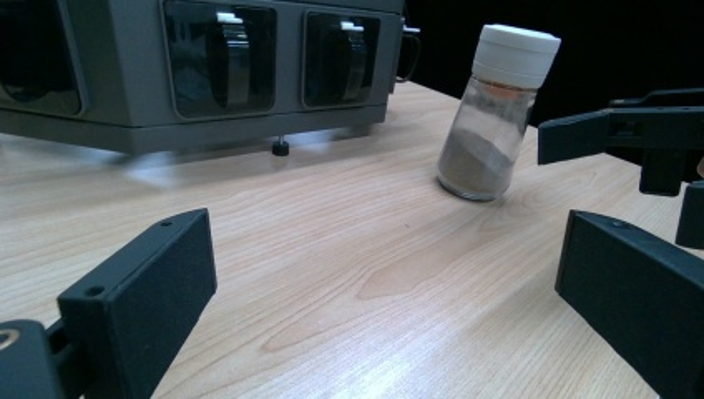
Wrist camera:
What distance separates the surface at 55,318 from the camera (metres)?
Roughly 0.160 m.
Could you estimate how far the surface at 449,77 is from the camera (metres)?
Roughly 1.263 m.
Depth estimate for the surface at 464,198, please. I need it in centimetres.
Roughly 32.9 cm.
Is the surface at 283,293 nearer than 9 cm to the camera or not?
No.
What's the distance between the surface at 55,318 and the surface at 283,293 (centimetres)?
Roughly 10.3 cm.
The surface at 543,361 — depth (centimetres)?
Roughly 18.4 cm.
